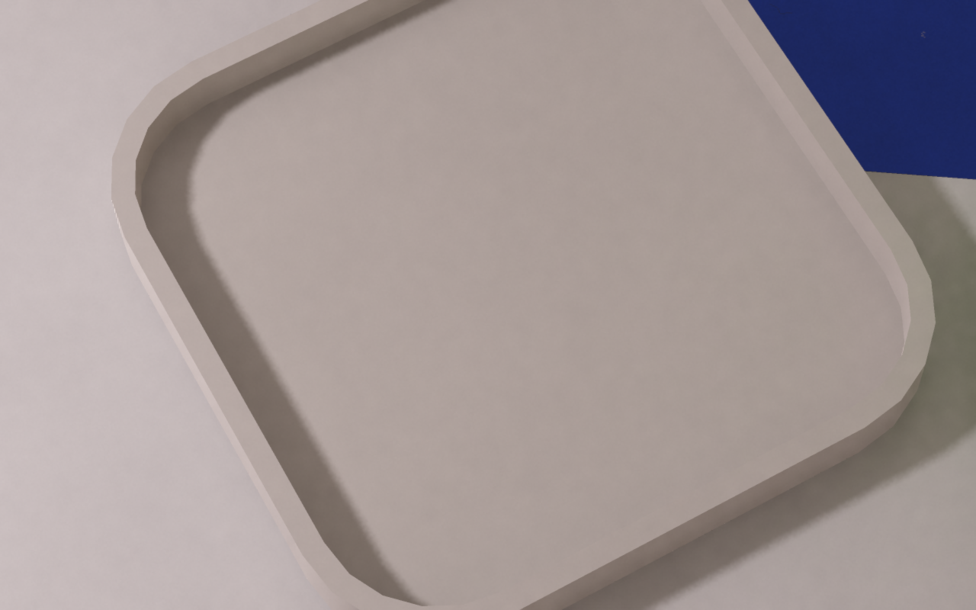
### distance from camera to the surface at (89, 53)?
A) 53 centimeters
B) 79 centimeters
B

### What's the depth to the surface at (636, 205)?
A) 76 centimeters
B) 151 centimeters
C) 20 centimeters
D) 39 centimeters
A

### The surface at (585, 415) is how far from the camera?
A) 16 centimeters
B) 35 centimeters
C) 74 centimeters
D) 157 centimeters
C

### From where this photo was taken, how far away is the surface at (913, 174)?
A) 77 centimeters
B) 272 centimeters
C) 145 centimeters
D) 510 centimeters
A

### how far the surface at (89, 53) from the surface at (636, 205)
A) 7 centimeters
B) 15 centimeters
B

